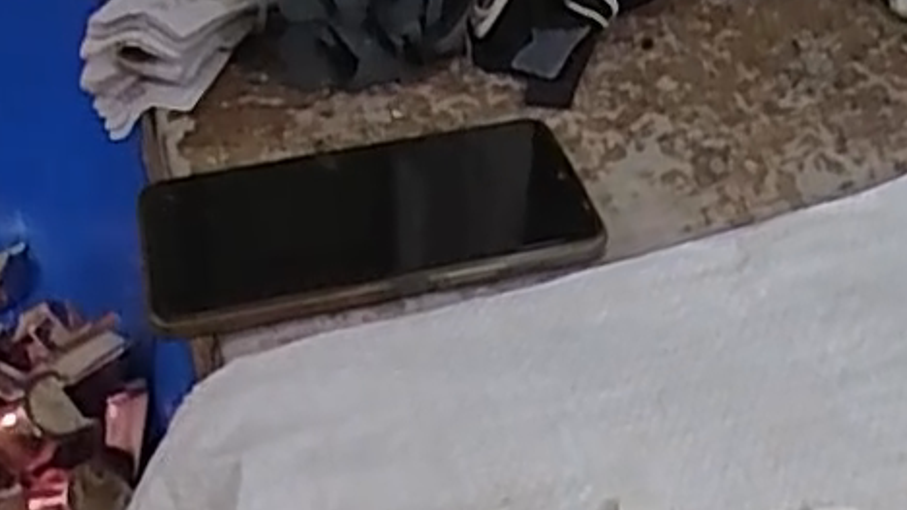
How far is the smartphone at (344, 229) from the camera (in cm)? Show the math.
Opposite edges: (142, 269), (586, 190)
Real size across the line of sight ≈ 16.5 cm
Size in the image = √((586 - 142)² + (269 - 190)²) = 451 px
Focal length ≈ 1200 px
Distance = focal length × real size / size in the image = 1200 × 16.5 / 451 = 43.9 cm
